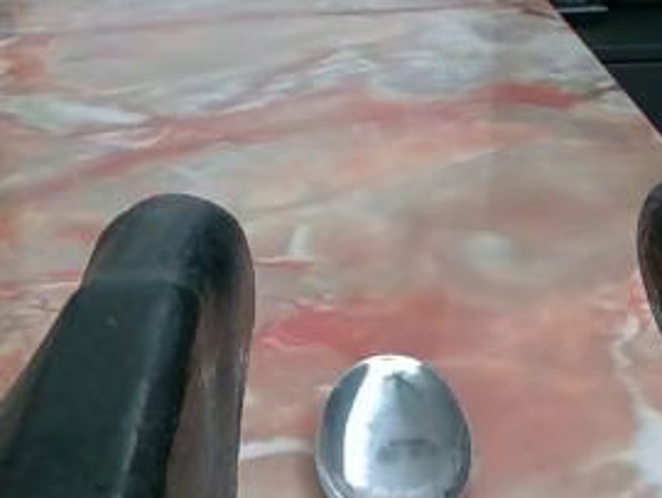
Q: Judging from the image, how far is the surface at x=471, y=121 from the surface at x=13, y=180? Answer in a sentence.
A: They're about 22.2 centimeters apart.
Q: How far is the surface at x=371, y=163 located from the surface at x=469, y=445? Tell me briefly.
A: Estimated: 22.7 centimeters.
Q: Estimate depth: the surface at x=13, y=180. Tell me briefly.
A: Approximately 45.6 centimeters.
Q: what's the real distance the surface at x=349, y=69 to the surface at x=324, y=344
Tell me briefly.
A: approx 31.1 centimeters
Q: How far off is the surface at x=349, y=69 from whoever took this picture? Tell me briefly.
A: Around 59.1 centimeters.
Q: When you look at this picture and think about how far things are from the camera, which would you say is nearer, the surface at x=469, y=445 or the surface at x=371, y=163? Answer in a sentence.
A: That would be the surface at x=469, y=445.
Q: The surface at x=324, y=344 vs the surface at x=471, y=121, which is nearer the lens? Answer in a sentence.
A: Pretty sure it's the surface at x=324, y=344.
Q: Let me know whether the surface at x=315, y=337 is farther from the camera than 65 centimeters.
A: no
